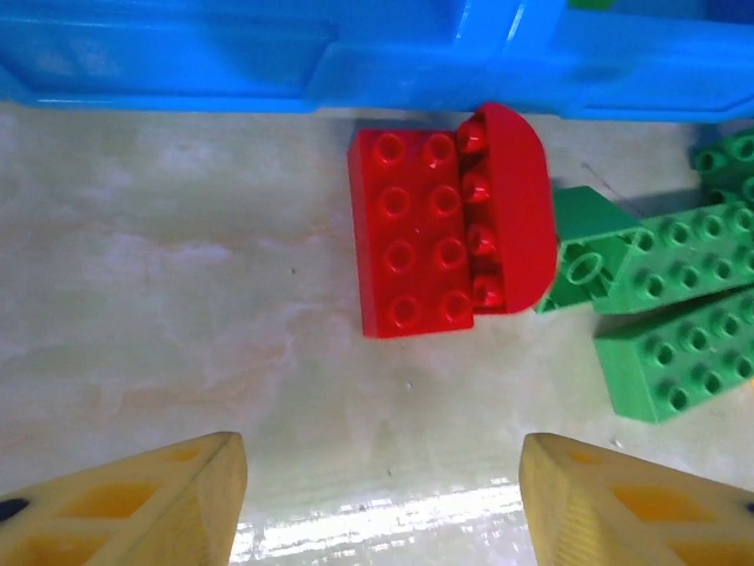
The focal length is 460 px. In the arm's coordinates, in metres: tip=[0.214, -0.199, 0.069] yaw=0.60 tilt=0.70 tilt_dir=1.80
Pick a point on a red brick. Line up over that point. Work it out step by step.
Red brick: pixel (412, 247)
Going straight down, the gripper lands at: (331, 396)
Gap right in the image ≈ 0.019 m
Gap up in the image ≈ 0.045 m
Image right, in the arm's axes = (cos(yaw), sin(yaw)) = (cos(0.60), sin(0.60)) = (0.825, 0.565)
Image up, in the arm's axes = (-sin(yaw), cos(yaw)) = (-0.565, 0.825)
Move = gap right × image right + gap up × image up = 0.019 × (0.825, 0.565) + 0.045 × (-0.565, 0.825) = (-0.010, 0.048) m
Target = tip + move = (0.214, -0.199) + (-0.010, 0.048) = (0.204, -0.151) m
Distance to move = √((-0.010)² + 0.048²) = 0.049 m
Lined up to begin with (within 0.02 m)? 0.049 ≥ 0.02, so no
